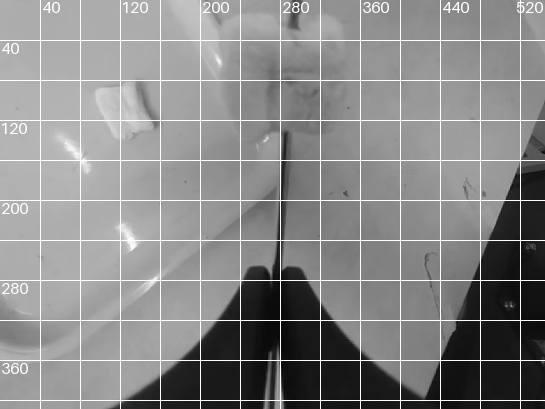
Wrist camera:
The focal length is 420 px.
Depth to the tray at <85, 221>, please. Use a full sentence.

From the viewpoint of this photo, the tray at <85, 221> is 205 millimetres away.

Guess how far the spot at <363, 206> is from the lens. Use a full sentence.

The distance from the camera to the spot at <363, 206> is 327 millimetres.

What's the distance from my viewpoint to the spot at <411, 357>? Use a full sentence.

The distance between the lens and the spot at <411, 357> is 322 millimetres.

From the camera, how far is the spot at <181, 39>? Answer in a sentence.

The camera's distance to the spot at <181, 39> comes out to 260 millimetres.

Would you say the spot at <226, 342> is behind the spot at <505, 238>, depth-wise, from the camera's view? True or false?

false

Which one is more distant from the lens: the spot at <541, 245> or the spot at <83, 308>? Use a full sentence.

Depth comparison of the spot at <541, 245> and the spot at <83, 308>: the farther is the spot at <541, 245>.

